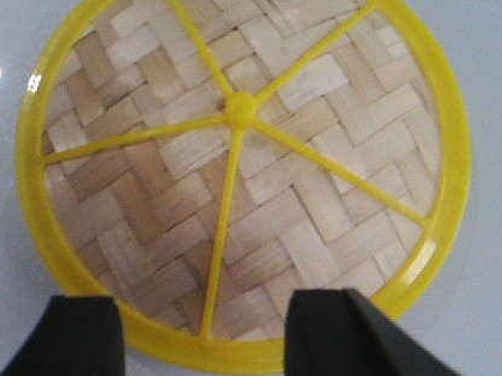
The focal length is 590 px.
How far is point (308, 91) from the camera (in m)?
0.274
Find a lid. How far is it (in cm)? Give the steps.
Position in the image: (242, 149)
Opposite edges: (38, 246), (446, 56)
Apparent size = sqrt((446 - 38)**2 + (246 - 56)**2) = 450 px
Actual size ~ 22.1 cm
Depth = focal length * actual size / apparent size = 590 * 22.1 / 450 = 29.0 cm
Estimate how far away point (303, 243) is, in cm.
26.0
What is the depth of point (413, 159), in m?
0.275
